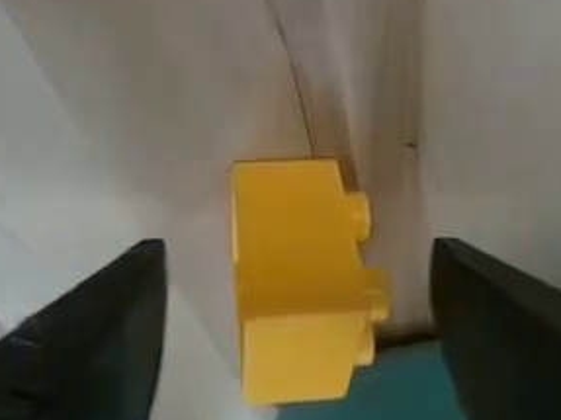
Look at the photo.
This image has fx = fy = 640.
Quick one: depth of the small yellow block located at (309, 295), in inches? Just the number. 3.9
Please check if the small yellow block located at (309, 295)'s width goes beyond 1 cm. Yep.
